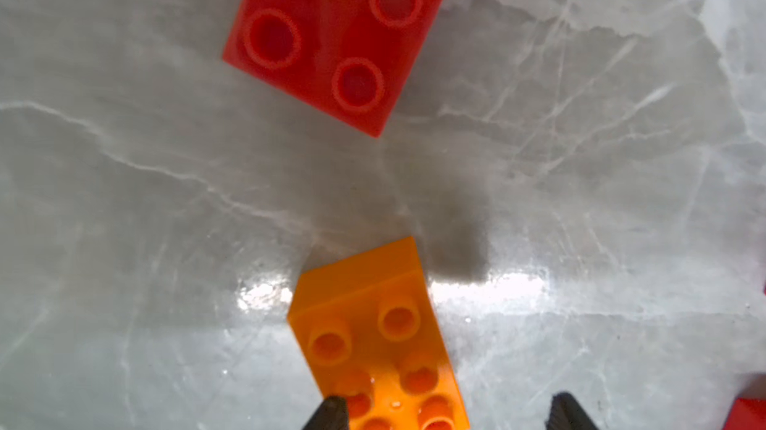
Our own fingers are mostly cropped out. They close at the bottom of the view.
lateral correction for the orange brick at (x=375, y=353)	left
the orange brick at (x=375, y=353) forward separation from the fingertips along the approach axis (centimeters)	0.9
